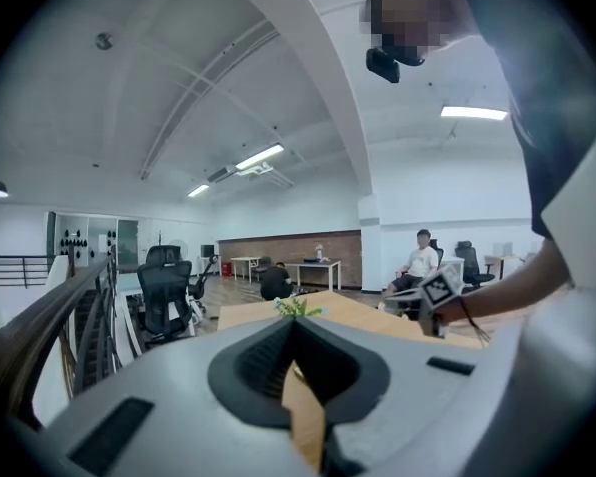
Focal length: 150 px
Where along the depth axis is the surface at (245, 227), counting from the camera?
A: 474 cm B: 1311 cm C: 788 cm D: 2179 cm
A

Where along the depth axis is the surface at (186, 311), counting from the camera?
A: 60 cm B: 121 cm C: 245 cm
B

Where along the depth axis is the surface at (422, 183), counting from the camera?
A: 254 cm B: 161 cm C: 630 cm D: 400 cm
A

Where along the depth axis is the surface at (166, 311), counting from the camera?
A: 99 cm B: 204 cm
A

Where along the depth axis is the surface at (239, 169), counting from the camera?
A: 70 cm B: 34 cm C: 144 cm D: 298 cm
D

